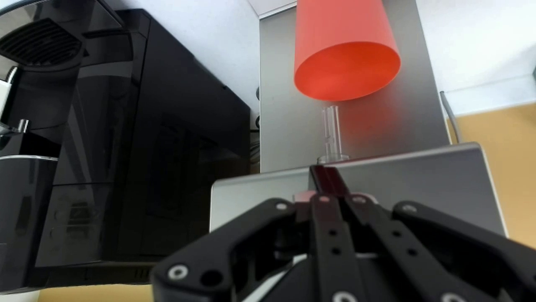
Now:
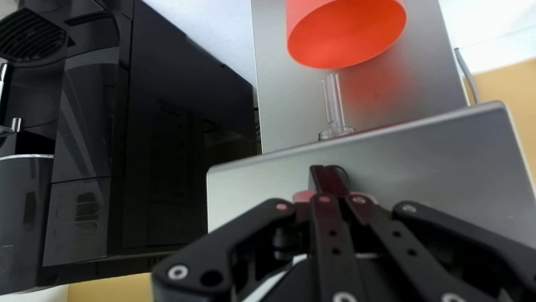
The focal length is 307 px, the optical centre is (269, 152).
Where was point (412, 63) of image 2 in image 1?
[403, 103]
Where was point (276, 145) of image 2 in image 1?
[274, 166]
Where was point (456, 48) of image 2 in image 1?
[442, 92]
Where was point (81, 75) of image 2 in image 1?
[92, 85]
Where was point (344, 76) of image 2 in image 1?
[343, 108]
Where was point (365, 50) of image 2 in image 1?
[362, 87]
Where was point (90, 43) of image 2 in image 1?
[104, 55]
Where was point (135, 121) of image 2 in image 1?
[140, 133]
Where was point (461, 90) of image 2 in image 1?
[445, 130]
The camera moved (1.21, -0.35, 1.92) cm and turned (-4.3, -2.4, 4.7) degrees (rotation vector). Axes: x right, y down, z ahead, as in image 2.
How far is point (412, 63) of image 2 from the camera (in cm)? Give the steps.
Match in image 1: (403, 103)
Lens distortion: small
With the camera's turn undone = (403, 103) rotated by (4.3, 2.4, -4.7) degrees = (415, 66)
Shift in x = 415 - 412 = 3 px, too small to triangulate
Depth by eye ≈ 25.7 cm
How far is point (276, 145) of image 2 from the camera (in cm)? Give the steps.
Match in image 1: (274, 166)
Lens distortion: small
With the camera's turn undone = (274, 166) rotated by (4.3, 2.4, -4.7) degrees = (287, 142)
Shift in x = 287 - 276 = 11 px
Pixels from centre = 287 - 269 = 18 px
Depth = (focal length · move right - pixels from centre · move ahead) / shift = (307 · 1.21 - 18 · 1.92) / 11 = (371.47 - 34.56) / 11 = 336.91 / 11 = 30.6 cm
